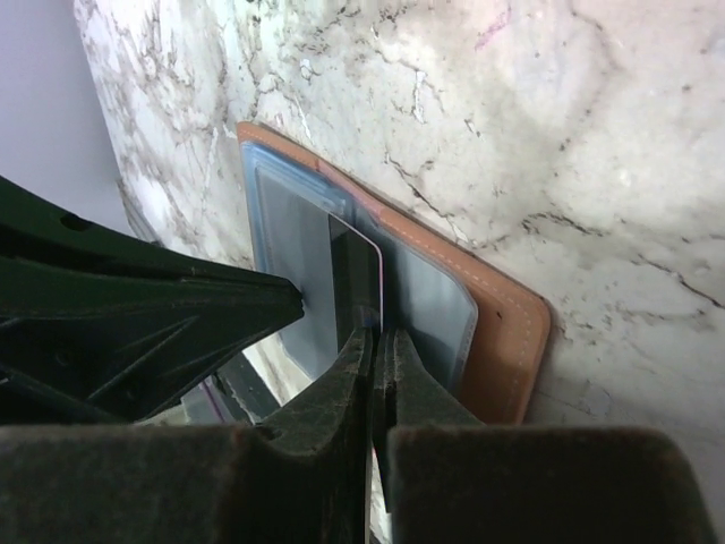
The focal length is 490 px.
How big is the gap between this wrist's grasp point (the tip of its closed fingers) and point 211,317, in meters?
0.068

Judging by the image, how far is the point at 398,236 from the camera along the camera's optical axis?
13.8cm

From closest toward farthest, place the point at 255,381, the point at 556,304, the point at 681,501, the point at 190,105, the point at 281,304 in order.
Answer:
the point at 681,501
the point at 556,304
the point at 281,304
the point at 190,105
the point at 255,381

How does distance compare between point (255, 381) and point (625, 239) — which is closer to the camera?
point (625, 239)

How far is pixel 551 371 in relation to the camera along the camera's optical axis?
107mm

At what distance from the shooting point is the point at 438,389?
3.66 inches

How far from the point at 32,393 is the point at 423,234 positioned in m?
0.137

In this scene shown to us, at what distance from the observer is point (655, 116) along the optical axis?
72 mm

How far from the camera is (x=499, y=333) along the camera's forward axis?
114 mm

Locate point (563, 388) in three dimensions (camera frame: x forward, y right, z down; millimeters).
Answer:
(105, 44, 26)

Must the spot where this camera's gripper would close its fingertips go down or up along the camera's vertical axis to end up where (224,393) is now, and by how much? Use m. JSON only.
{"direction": "down", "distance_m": 0.100}

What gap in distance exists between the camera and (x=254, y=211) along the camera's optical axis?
223 mm

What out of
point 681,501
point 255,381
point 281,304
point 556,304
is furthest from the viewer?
point 255,381

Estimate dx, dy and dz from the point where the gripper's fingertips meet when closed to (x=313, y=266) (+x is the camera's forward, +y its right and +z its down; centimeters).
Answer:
(3.7, -2.4, -2.1)

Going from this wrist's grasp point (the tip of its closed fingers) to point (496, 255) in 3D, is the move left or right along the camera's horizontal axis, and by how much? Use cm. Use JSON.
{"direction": "right", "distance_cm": 2.5}

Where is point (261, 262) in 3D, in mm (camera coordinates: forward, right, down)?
(232, -46, -4)

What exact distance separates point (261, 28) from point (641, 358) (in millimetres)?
165

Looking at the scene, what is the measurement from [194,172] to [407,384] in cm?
28.2

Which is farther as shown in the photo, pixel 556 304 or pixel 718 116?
pixel 556 304

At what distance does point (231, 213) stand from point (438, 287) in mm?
190

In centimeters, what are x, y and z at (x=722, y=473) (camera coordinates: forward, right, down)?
(7.8, 6.2, 3.5)

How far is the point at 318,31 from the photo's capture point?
0.148 metres

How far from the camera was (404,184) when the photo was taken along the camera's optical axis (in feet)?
0.436

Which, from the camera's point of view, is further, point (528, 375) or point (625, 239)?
point (528, 375)

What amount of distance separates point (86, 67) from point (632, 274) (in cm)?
72.9

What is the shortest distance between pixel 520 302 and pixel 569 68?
48 millimetres

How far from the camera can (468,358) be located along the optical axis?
0.126 meters
